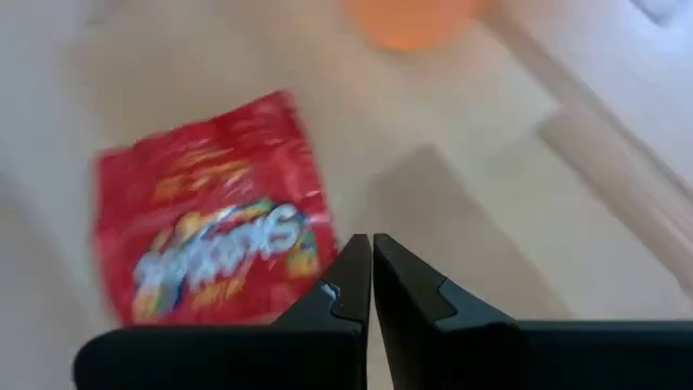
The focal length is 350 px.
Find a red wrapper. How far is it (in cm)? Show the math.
Position in the image: (214, 234)
Opposite edges: (102, 267), (321, 190)
Span in pixels = sqrt((321 - 102)**2 + (267 - 190)**2) = 232 px
Physical span ~ 8.5 cm
Depth = focal length * physical span / span in pixels = 350 * 8.5 / 232 = 12.8 cm
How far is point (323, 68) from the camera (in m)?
0.133
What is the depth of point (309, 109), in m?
0.132
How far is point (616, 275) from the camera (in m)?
0.113
